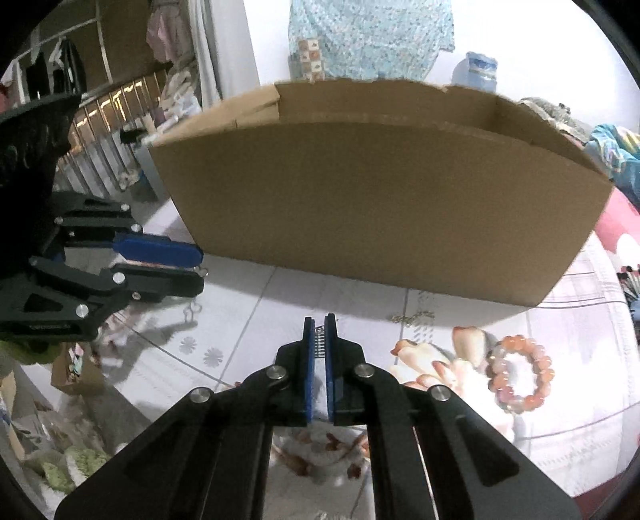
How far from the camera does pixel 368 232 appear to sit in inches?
5.23

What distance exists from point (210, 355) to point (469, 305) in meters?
0.18

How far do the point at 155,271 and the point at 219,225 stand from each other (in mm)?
70

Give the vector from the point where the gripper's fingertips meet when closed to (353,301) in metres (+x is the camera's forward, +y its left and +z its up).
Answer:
(0.032, -0.023, 0.012)

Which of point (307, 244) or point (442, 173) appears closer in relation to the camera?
point (442, 173)

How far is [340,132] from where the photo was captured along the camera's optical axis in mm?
92

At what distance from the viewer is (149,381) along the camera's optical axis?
13.2cm

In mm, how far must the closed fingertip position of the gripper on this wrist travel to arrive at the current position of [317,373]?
26

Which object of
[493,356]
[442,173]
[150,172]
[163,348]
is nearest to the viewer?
[442,173]

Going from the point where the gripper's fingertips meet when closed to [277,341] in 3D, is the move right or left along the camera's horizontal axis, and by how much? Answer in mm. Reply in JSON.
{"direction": "left", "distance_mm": 26}

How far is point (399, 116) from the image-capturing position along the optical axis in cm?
24.8

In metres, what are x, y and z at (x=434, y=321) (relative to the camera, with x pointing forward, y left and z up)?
(0.142, -0.075, -0.036)

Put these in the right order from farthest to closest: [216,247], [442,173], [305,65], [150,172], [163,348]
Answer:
[305,65]
[150,172]
[216,247]
[163,348]
[442,173]

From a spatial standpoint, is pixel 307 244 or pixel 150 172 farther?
pixel 150 172

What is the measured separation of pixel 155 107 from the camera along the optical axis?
1.73 m

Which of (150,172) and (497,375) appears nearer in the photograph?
(497,375)

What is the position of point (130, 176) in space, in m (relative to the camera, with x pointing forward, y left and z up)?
(1.707, 1.752, 0.827)

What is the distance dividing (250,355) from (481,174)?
159 mm

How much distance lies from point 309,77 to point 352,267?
79.40 inches

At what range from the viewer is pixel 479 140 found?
7.3 cm

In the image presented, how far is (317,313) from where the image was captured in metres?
0.16

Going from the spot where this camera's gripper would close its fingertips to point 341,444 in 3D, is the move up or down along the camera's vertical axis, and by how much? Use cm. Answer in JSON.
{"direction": "down", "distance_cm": 5.6}

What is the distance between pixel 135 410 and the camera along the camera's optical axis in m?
0.12

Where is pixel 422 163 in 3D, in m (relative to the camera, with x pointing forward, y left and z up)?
(0.091, -0.044, 0.043)

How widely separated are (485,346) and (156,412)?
21.9 cm

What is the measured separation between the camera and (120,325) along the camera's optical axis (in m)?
0.17

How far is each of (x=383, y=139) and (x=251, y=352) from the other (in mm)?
138
